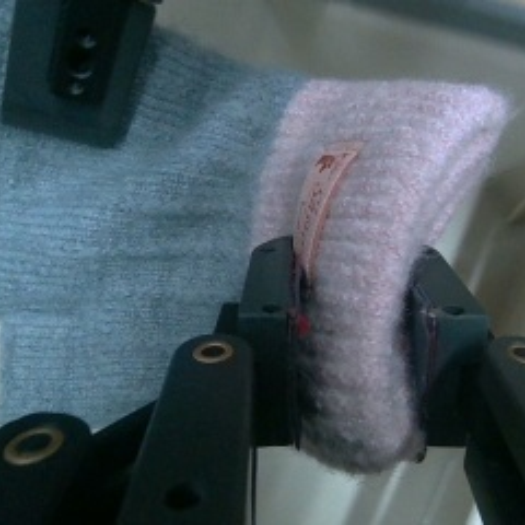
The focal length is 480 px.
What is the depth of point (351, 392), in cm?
8.4
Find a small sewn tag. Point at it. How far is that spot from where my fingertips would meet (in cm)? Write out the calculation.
Where the fingertips would meet: pixel (337, 294), depth ≈ 11.4 cm
Small sewn tag: pixel (331, 167), depth ≈ 9.8 cm
Forward = object depth - fingertip depth = 9.8 - 11.4 = -1.6 cm
Right of the fingertips ≈ -0.3 cm
Down from the fingertips ≈ -2.7 cm
Total distance = sqrt(forward^2 + right^2 + down^2) = sqrt((-1.6)^2 + (-0.3)^2 + (-2.7)^2) = 3.2 cm
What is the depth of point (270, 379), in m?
0.077
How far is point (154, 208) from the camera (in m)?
0.116
